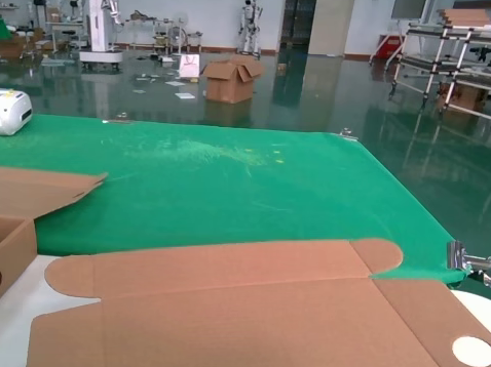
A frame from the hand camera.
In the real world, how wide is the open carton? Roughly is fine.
Roughly 49 cm.
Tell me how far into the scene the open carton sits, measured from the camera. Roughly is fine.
Roughly 360 cm.
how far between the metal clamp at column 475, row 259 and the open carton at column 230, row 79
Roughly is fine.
Roughly 340 cm.
